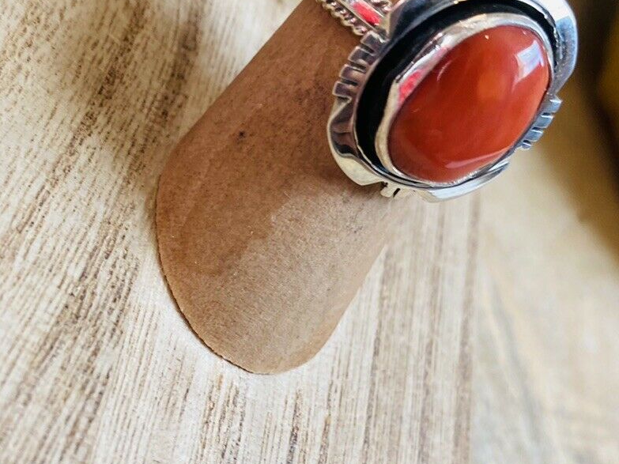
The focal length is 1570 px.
camera-to-oval red stone distance - 5.0 inches
depth to the ring at <442, 76> - 4.9 inches
closer to camera (the point at <448, 137> vs the point at <447, 443>) - The point at <448, 137>
farther item, the point at <354, 392> vs the silver bezel setting - The point at <354, 392>
the point at <298, 84> depth estimate - 5.4 inches
